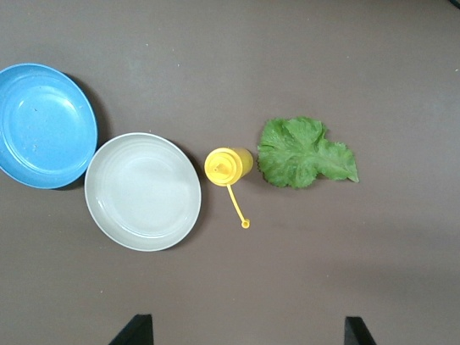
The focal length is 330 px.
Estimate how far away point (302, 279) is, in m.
0.572
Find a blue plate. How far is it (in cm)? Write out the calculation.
Location: (47, 120)
Endpoints: (48, 67), (48, 188)
Size in the image = 188 - 67 = 121 px
Physical size: about 19.6 cm
Depth = focal length * physical size / size in the image = 330 * 19.6 / 121 = 53.5 cm
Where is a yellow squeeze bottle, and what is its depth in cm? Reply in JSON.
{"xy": [226, 164], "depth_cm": 38.9}
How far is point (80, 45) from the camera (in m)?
0.523
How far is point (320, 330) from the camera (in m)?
0.590
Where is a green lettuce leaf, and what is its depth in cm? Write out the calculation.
Location: (296, 152)
Endpoints: (259, 154), (350, 150)
Size in the image = sqrt((350 - 259)^2 + (154 - 150)^2) = 91 px
Physical size: about 14.5 cm
Depth = focal length * physical size / size in the image = 330 * 14.5 / 91 = 52.6 cm
